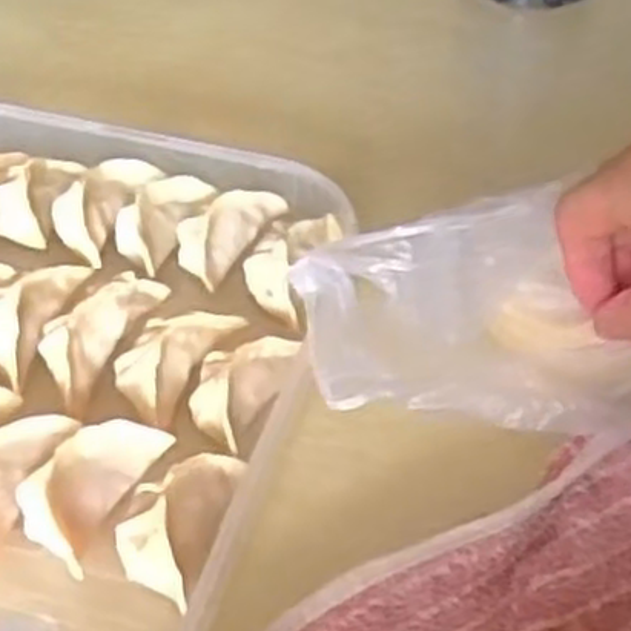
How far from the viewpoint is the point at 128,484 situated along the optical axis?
14.96 inches

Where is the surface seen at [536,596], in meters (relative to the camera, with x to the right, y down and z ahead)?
(0.071, 0.090, 0.341)

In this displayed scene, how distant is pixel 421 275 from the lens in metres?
0.390

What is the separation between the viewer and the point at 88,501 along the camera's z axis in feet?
1.217

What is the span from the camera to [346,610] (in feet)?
1.130

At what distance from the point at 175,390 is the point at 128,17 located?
0.980 ft

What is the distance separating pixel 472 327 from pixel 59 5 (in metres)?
0.376

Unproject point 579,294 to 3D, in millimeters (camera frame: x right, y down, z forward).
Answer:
(93, -8, 372)

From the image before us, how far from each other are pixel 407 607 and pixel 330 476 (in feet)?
0.225

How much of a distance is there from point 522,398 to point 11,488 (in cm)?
17.7

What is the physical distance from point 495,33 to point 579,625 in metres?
0.416

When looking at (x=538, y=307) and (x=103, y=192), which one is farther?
(x=103, y=192)

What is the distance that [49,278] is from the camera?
44.0cm

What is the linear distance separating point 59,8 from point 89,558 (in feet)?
1.228

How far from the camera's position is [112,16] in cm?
62.4

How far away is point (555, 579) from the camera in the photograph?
345 millimetres

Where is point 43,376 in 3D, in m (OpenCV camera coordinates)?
(-0.104, 0.023, 0.420)

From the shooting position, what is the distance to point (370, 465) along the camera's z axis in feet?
1.347

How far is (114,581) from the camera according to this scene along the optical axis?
365 mm
